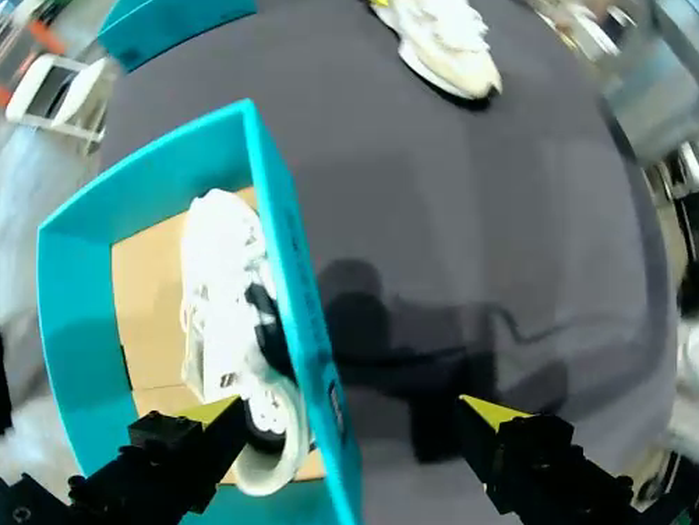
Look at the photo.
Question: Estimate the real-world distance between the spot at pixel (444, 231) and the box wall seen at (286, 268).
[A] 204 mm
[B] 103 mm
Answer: A

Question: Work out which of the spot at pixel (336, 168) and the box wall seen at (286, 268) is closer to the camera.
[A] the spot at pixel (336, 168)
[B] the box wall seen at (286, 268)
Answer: B

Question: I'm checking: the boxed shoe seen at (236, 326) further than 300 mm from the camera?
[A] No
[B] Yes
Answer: A

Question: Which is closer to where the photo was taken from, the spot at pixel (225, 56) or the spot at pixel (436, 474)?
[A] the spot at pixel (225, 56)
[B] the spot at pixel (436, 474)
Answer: B

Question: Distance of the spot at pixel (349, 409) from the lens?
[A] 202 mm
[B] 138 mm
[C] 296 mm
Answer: C

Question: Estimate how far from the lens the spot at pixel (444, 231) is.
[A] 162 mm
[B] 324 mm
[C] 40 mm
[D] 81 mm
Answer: B

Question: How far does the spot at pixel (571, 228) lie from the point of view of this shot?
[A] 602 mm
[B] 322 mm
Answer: B

